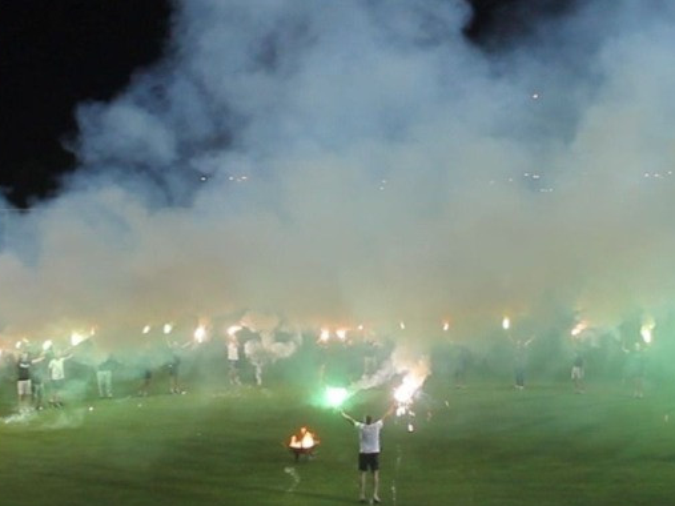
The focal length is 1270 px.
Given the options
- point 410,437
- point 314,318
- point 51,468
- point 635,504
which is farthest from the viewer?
point 314,318

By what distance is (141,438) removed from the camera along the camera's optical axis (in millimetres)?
22539

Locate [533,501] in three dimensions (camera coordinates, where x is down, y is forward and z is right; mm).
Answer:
(3205, 16312, 2526)

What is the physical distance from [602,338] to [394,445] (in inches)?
614

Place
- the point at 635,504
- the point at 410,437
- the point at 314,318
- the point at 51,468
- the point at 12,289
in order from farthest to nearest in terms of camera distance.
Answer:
the point at 314,318 > the point at 12,289 > the point at 410,437 > the point at 51,468 > the point at 635,504

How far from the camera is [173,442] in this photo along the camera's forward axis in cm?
2191

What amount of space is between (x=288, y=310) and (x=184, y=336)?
3297 mm

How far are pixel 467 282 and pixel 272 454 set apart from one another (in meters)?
12.6

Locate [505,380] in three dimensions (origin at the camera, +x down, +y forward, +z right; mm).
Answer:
(3530, 35122, 4656)

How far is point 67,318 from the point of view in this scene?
29481 millimetres

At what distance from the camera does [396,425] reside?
24.5 meters

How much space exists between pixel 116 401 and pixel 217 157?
20.1ft

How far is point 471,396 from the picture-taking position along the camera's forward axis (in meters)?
30.2

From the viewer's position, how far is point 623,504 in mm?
16065

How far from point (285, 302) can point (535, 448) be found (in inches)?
538

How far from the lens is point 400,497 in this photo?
16.7 m

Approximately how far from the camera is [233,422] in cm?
2468

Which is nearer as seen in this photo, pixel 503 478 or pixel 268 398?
pixel 503 478

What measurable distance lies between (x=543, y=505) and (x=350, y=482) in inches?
121

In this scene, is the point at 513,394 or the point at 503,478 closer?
the point at 503,478

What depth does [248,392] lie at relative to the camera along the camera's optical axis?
31.2 meters

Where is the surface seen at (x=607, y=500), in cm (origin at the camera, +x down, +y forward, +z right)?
(320, 1633, 350)
